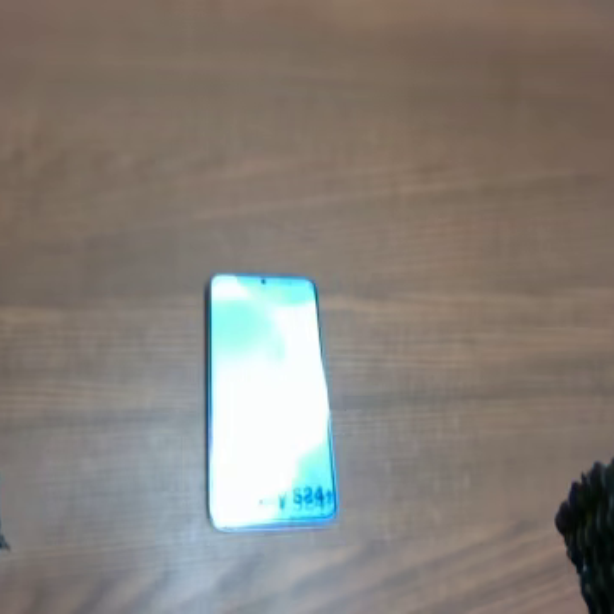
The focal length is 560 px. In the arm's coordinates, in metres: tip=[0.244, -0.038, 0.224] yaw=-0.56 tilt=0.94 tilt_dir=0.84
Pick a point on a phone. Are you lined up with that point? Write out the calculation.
Phone: pixel (270, 425)
Where the gripper would land, going straight down: (166, 556)
Error right in the picture ≈ 0.056 m
Error up in the picture ≈ 0.074 m
Picture right, in the arm's axes = (cos(yaw), sin(yaw)) = (cos(-0.56), sin(-0.56)) = (0.847, -0.531)
Picture up, in the arm's axes = (-sin(yaw), cos(yaw)) = (0.531, 0.847)
Move = error right × picture right + error up × picture up = 0.056 × (0.847, -0.531) + 0.074 × (0.531, 0.847) = (0.087, 0.033) m
Target = tip + move = (0.244, -0.038) + (0.087, 0.033) = (0.331, -0.005) m
Length of the move = √(0.087² + 0.033²) = 0.093 m
Lined up (within 0.02 m)? 0.093 ≥ 0.02, so no
